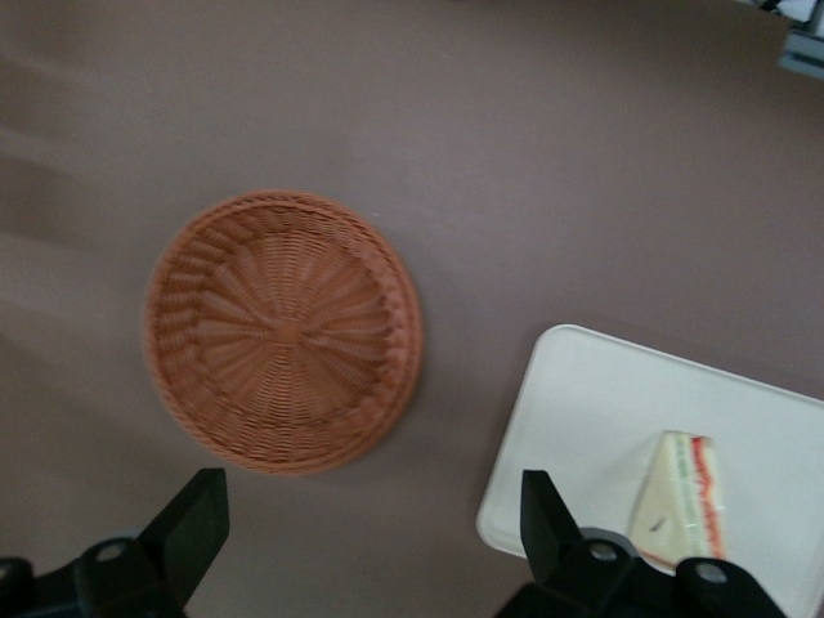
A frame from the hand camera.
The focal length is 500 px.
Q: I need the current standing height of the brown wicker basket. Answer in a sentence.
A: As it sits, the brown wicker basket is 2.2 inches tall.
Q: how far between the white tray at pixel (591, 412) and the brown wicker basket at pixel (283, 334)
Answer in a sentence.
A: As the crow flies, the white tray at pixel (591, 412) to the brown wicker basket at pixel (283, 334) is 13.7 inches.
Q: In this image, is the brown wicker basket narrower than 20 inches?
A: yes
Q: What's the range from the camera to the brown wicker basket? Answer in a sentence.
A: The depth at the brown wicker basket is 21.8 inches.
